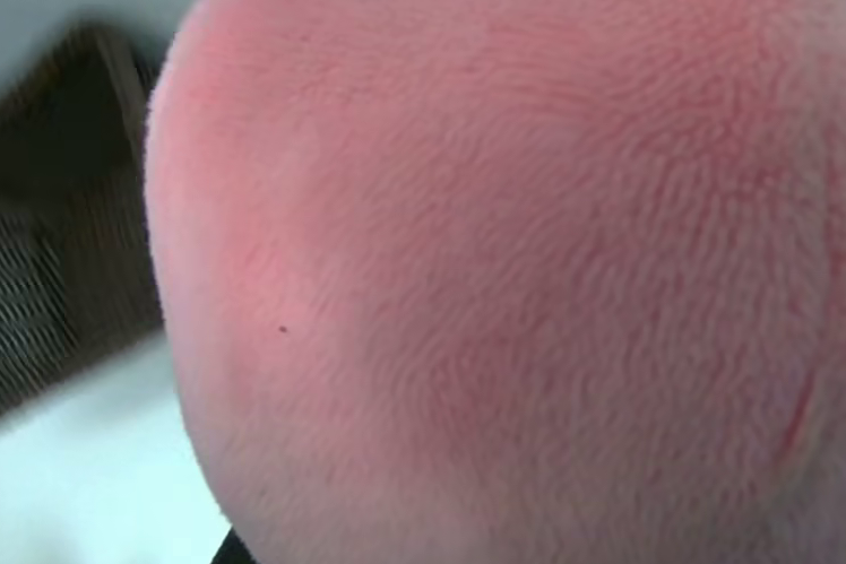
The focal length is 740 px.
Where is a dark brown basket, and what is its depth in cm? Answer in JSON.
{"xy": [18, 222], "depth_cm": 59.8}
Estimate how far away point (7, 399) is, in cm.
50.7
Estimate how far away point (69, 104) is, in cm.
48.4
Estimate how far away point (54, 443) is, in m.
0.649
